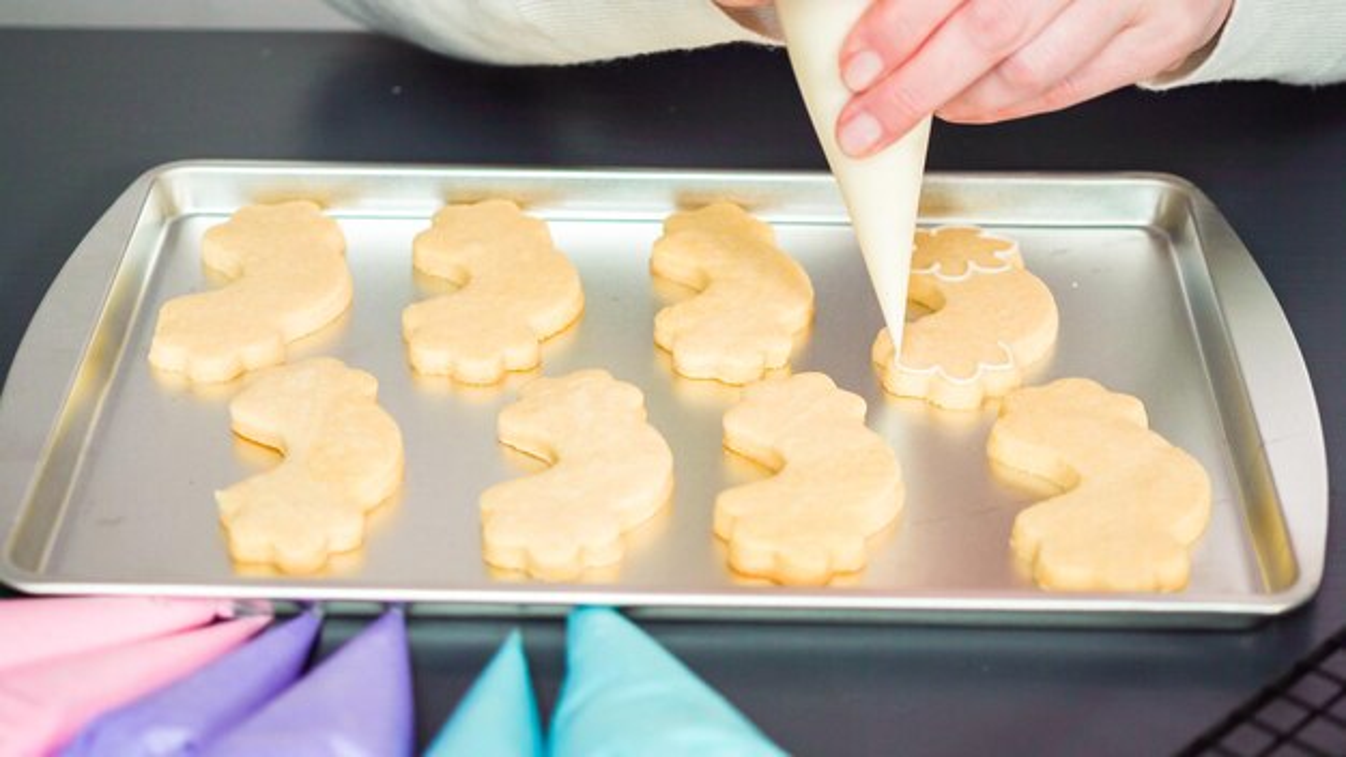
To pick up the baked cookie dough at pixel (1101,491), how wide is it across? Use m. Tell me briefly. The estimated width of the baked cookie dough at pixel (1101,491) is 0.062 metres.
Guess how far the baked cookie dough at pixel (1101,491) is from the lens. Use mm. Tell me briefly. From the lens, the baked cookie dough at pixel (1101,491) is about 934 millimetres away.
